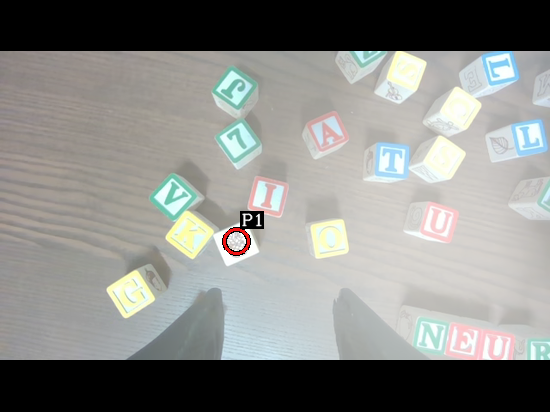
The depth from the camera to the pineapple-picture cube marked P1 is 23.3 centimeters.
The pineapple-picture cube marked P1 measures 3.1 centimeters across.
